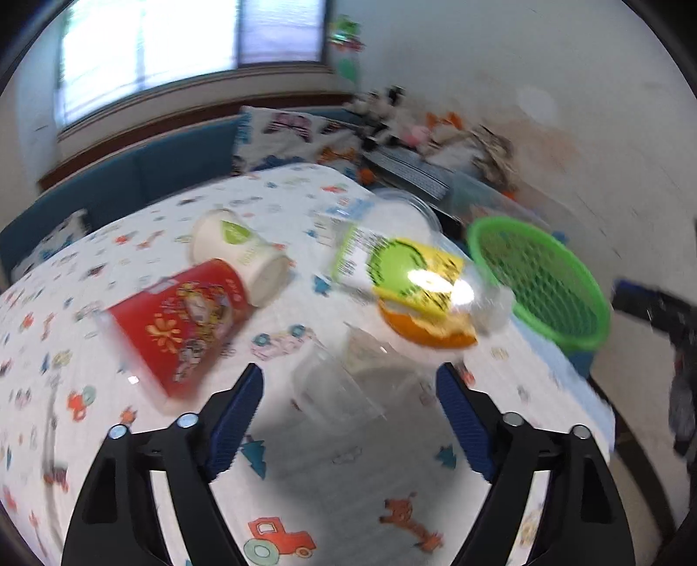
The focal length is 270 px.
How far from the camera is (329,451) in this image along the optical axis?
15.6 cm

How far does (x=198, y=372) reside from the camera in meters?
0.186

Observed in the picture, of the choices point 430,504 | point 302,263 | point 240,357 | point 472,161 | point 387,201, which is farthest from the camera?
point 472,161

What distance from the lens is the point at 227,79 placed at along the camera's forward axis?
1.207 m

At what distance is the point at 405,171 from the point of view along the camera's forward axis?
1.074 metres

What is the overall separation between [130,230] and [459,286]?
1.594 ft

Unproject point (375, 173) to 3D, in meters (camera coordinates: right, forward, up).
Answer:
(0.140, 1.246, 0.615)

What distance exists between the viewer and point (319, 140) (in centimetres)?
105.9

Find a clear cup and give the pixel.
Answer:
[340,383]

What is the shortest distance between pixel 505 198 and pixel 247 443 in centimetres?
81.8

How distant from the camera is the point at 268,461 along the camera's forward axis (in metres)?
0.146

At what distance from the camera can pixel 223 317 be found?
0.607 ft

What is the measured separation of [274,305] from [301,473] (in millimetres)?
150

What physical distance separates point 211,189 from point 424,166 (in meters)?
0.876

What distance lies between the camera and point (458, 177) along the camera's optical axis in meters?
0.774

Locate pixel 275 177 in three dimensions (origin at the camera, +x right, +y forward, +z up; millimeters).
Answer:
(-141, 473, 231)

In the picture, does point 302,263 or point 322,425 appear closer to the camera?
point 322,425

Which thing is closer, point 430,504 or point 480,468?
point 480,468
